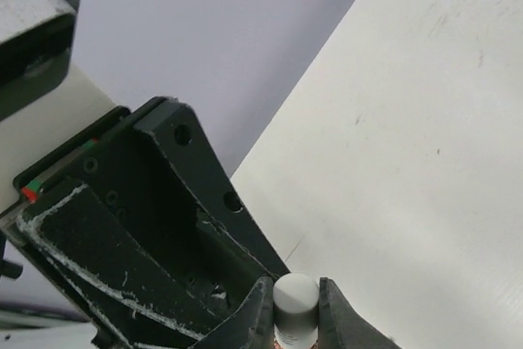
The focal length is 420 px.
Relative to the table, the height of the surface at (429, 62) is 0 inches.
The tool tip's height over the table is 12 inches.
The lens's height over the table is 17 inches.
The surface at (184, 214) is 13 inches above the table.
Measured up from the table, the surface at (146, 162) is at 14 inches.
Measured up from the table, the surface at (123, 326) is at 13 inches.
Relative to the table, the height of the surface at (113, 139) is 14 inches.
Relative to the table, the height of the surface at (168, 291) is 13 inches.
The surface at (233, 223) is 12 inches above the table.
